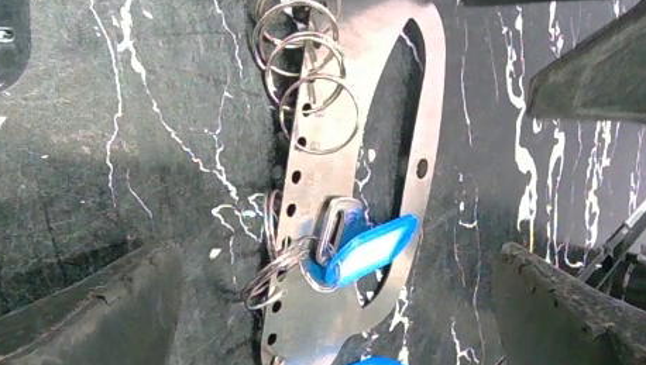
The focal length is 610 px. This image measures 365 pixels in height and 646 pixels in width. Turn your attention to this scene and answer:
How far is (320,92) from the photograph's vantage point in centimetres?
19.2

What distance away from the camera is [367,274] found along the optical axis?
0.733ft

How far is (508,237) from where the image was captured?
0.313 m

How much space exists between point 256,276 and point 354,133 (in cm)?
5.9

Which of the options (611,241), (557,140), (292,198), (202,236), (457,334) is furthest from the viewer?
(611,241)

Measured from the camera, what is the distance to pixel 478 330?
0.304 meters

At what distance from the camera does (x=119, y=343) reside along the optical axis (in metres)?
0.110

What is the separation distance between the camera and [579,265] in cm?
40.3

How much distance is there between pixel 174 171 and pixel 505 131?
18.8 centimetres

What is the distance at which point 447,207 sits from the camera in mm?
261

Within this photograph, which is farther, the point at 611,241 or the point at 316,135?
the point at 611,241

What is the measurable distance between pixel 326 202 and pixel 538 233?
189mm

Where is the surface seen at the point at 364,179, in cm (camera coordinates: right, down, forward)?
(1.5, -0.1, 21.6)

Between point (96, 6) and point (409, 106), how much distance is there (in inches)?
4.95

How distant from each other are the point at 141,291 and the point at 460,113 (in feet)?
0.569

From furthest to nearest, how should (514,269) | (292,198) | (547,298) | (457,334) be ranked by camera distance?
1. (457,334)
2. (292,198)
3. (514,269)
4. (547,298)

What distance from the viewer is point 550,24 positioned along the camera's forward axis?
1.034 feet

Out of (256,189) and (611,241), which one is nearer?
(256,189)

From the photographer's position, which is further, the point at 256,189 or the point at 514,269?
the point at 256,189

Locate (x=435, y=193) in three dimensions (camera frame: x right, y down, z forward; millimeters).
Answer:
(47, 5, 253)

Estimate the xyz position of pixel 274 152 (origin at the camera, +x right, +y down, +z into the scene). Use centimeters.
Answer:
(-1.4, -0.9, 18.1)

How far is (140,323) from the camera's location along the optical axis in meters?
0.122

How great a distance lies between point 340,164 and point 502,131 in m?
0.120
